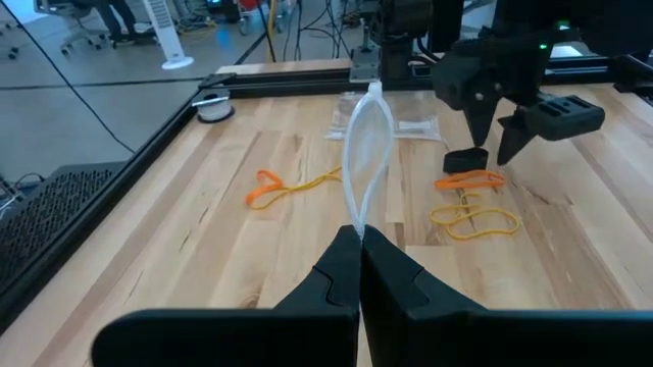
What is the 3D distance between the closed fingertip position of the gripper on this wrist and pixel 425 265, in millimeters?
219

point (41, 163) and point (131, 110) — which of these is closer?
point (41, 163)

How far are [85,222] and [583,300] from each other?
0.507 metres

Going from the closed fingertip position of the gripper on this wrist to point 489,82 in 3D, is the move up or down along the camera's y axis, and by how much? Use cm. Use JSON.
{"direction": "up", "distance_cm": 11.6}

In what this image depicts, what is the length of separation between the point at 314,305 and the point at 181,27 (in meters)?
4.749

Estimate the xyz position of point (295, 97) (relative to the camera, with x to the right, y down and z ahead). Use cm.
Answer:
(-6.3, -16.7, 61.4)

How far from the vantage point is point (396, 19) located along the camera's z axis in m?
0.502

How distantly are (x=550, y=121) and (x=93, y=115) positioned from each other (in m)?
3.083

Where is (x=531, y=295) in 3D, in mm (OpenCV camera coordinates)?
(168, 90, 274)

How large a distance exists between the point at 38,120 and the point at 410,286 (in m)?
3.463

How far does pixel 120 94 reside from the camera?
2.852 meters

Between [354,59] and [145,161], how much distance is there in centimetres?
42.5

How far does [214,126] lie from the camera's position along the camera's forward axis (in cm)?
55.8

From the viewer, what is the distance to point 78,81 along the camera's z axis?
10.551 ft

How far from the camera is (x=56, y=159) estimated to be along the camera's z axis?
82.18 inches

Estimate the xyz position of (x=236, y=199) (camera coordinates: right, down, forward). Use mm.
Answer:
(-114, 15, 407)

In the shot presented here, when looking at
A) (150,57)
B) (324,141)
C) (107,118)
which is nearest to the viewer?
(324,141)

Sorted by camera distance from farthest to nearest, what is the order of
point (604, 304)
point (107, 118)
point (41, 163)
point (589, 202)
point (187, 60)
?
point (187, 60) → point (107, 118) → point (41, 163) → point (589, 202) → point (604, 304)

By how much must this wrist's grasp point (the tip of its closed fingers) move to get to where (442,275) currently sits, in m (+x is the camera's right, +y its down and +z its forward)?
(0.091, 0.061, 0.187)

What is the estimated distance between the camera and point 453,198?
37.0cm

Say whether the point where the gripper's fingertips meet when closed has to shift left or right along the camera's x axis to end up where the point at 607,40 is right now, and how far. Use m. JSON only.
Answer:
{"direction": "right", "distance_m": 0.187}

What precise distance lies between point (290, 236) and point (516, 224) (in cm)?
23.2

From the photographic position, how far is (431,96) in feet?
1.841

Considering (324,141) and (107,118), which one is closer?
(324,141)

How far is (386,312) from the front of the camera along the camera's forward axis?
70 millimetres

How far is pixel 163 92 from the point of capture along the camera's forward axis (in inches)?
109.00
